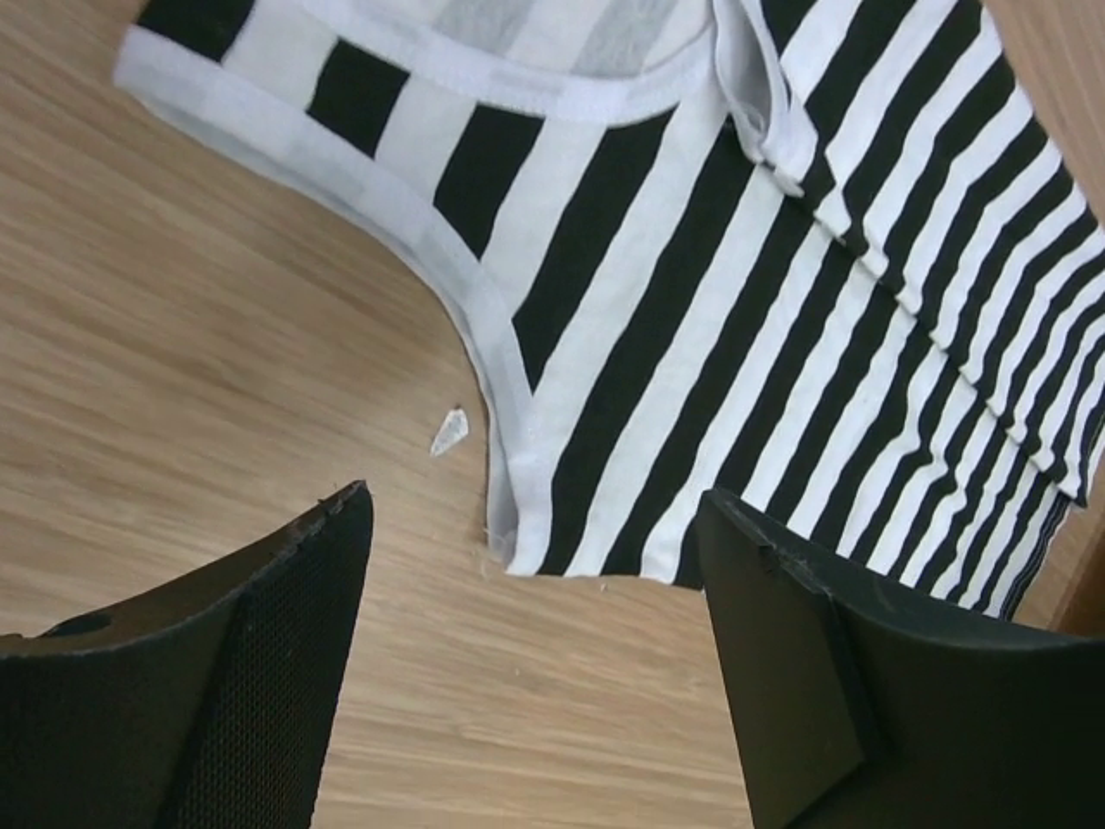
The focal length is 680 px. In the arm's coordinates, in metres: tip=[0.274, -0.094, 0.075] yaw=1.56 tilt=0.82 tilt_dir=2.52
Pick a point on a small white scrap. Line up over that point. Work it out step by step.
Small white scrap: at (454, 430)
Where the gripper would land: (426, 436)
Offset right in the image: about 0.009 m
Offset up in the image: about 0.000 m
Image right, in the arm's axes = (cos(yaw), sin(yaw)) = (cos(1.56), sin(1.56)) = (0.011, 1.000)
Image up, in the arm's axes = (-sin(yaw), cos(yaw)) = (-1.000, 0.011)
Move = offset right * image right + offset up * image up = 0.009 * (0.011, 1.000) + 0.000 * (-1.000, 0.011) = (0.000, 0.009) m
New position = tip + move = (0.274, -0.094) + (0.000, 0.009) = (0.274, -0.085) m
Distance to move = sqrt(0.000^2 + 0.009^2) = 0.009 m
Lined up before the move (within 0.02 m)? 0.009 < 0.02, so yes
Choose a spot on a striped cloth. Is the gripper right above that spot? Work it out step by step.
Striped cloth: at (769, 251)
Where the gripper would land: (426, 436)
Offset right in the image: about 0.132 m
Offset up in the image: about 0.054 m
Image right, in the arm's axes = (cos(yaw), sin(yaw)) = (cos(1.56), sin(1.56)) = (0.011, 1.000)
Image up, in the arm's axes = (-sin(yaw), cos(yaw)) = (-1.000, 0.011)
Move = offset right * image right + offset up * image up = 0.132 * (0.011, 1.000) + 0.054 * (-1.000, 0.011) = (-0.053, 0.133) m
New position = tip + move = (0.274, -0.094) + (-0.053, 0.133) = (0.221, 0.039) m
Distance to move = sqrt((-0.053)^2 + 0.133^2) = 0.143 m
Lined up (within 0.02 m)? 0.143 >= 0.02, so no
